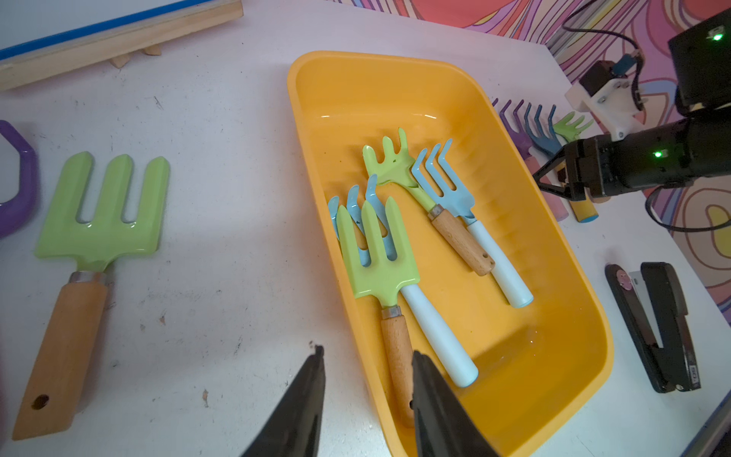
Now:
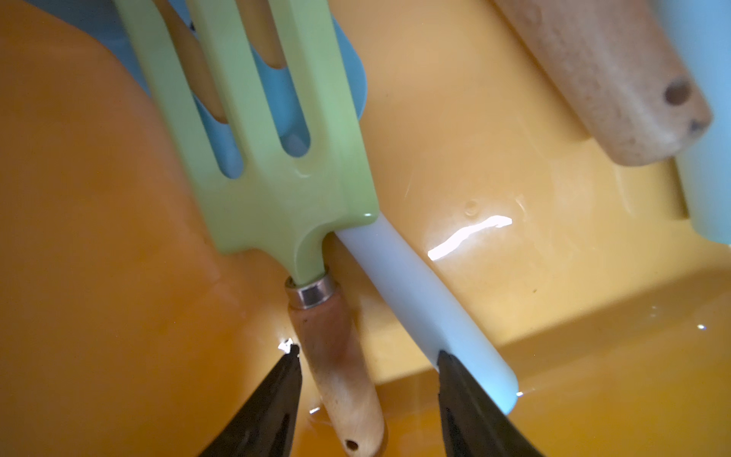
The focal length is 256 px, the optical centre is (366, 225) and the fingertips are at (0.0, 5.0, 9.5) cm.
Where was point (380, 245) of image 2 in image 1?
[417, 295]
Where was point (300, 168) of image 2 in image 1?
[394, 263]
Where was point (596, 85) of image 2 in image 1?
[467, 251]
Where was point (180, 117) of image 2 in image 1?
[353, 246]
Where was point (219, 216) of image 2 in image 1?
[361, 280]
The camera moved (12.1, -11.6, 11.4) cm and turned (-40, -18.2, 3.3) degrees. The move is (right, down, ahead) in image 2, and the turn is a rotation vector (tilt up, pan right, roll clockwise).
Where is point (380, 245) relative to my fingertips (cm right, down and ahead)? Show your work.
Same point in image 1: (417, 295)
Lens distortion: small
With the camera's turn undone = (417, 295) rotated by (40, 18.2, -3.3) degrees = (521, 95)
Disparity in y = 95 - 245 = -150 px
Pixels from centre = 95 - 225 = -130 px
Depth = (focal length * move down - pixels from centre * move ahead) / disparity = (256 * (-11.6) - (-130) * 11.4) / (-150) = (-2969.6 - (-1482)) / (-150) = -1487.6 / (-150) = 9.9 cm
Right of the camera = (x - centre x) * depth / focal length = (380 - 366) * 9.9 / 256 = 0.5 cm
Down from the camera = (y - centre y) * depth / focal length = (245 - 225) * 9.9 / 256 = 0.8 cm
Offset = (right, down, depth) - fingertips = (0.5, 0.8, 9.9) - (0.0, 5.0, 9.5) = (0.5, -4.2, 0.4) cm
Between the fingers? no
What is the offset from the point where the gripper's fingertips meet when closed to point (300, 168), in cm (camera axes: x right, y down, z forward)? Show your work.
Same point in image 1: (394, 263)
Lens distortion: small
With the camera's turn undone = (394, 263) rotated by (40, 18.2, -3.3) degrees = (496, 54)
Disparity in x = 496 - 300 = 196 px
Pixels from centre = 496 - 366 = 130 px
Depth = (focal length * move right - pixels from centre * move ahead) / disparity = (256 * 12.1 - 130 * 11.4) / 196 = (3097.6 - 1482) / 196 = 1615.6 / 196 = 8.2 cm
Right of the camera = (x - centre x) * depth / focal length = (300 - 366) * 8.2 / 256 = -2.1 cm
Down from the camera = (y - centre y) * depth / focal length = (168 - 225) * 8.2 / 256 = -1.8 cm
Offset = (right, down, depth) - fingertips = (-2.1, -1.8, 8.2) - (0.0, 5.0, 9.5) = (-2.1, -6.8, -1.3) cm
Between the fingers? no
